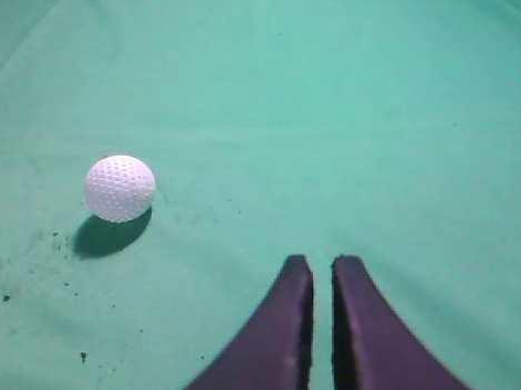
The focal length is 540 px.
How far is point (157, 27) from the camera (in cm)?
55.6
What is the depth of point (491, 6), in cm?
53.2
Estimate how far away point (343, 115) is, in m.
0.403
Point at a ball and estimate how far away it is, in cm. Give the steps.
Pixel: (118, 190)
Edge pixels: (120, 155), (120, 222)
Size in the image = 222 - 155 = 67 px
Physical size: about 3.9 cm
Distance from the camera = focal length * physical size / size in the image = 540 * 3.9 / 67 = 31.4 cm
